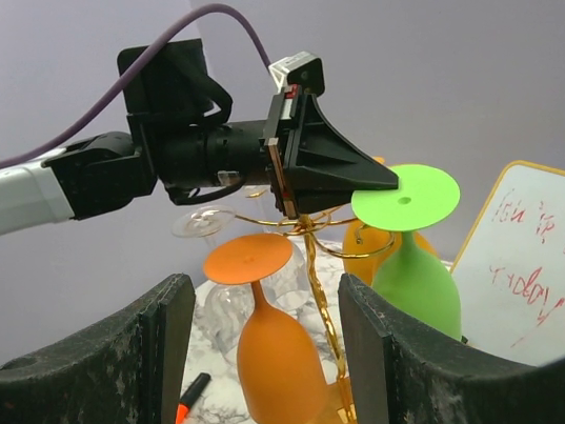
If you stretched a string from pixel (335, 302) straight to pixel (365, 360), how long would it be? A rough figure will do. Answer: 74 centimetres
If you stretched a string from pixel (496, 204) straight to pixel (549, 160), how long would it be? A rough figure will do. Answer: 11 centimetres
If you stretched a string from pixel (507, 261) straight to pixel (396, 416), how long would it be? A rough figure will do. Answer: 60 centimetres
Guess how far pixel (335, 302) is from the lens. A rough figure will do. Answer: 82 centimetres
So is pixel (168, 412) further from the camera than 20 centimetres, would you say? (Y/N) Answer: N
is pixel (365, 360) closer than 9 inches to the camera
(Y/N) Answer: Y
